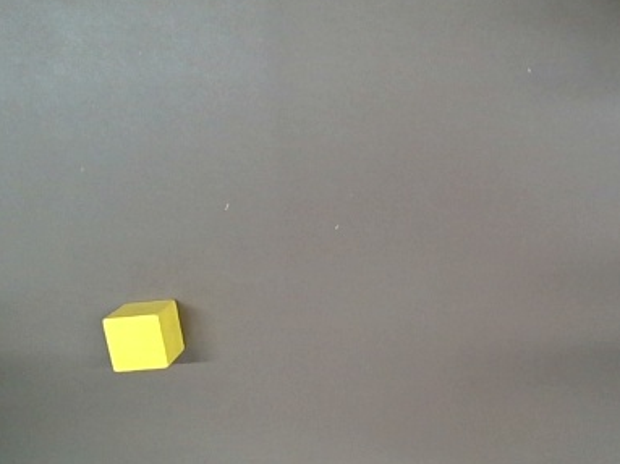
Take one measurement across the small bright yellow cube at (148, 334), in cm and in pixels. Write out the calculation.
Physical span ≈ 6.2 cm
Edges: (107, 341), (181, 330)
Span in pixels = √((181 - 107)² + (341 - 330)²) = 75 px
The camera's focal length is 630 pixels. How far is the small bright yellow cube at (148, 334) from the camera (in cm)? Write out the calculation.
Distance from the camera = focal length × physical span / span in pixels = 630 × 6.2 / 75 = 52.1 cm
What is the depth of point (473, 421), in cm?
60.8
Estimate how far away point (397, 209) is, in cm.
55.5
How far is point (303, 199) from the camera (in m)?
0.554
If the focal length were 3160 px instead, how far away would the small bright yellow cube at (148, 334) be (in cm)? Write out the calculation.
Distance from the camera = focal length × physical span / span in pixels = 3160 × 6.2 / 75 = 261.2 cm
